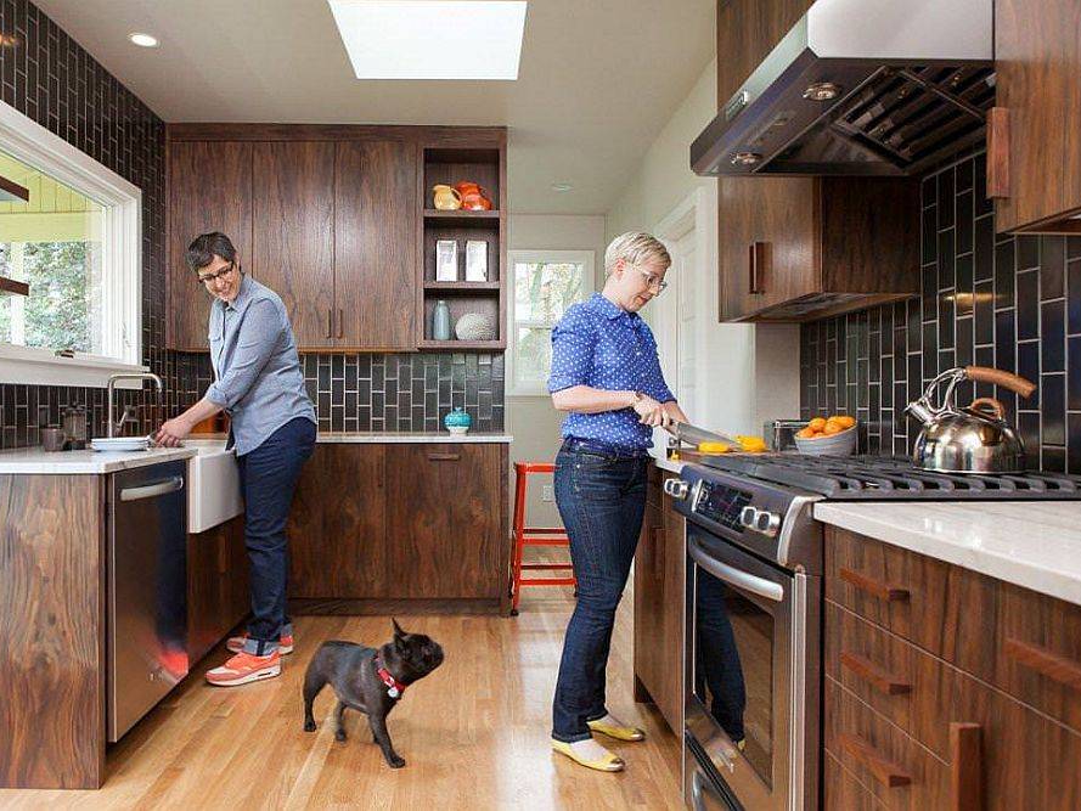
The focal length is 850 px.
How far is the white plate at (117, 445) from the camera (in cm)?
267.0
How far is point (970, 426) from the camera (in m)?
1.682
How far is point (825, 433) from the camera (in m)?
2.375
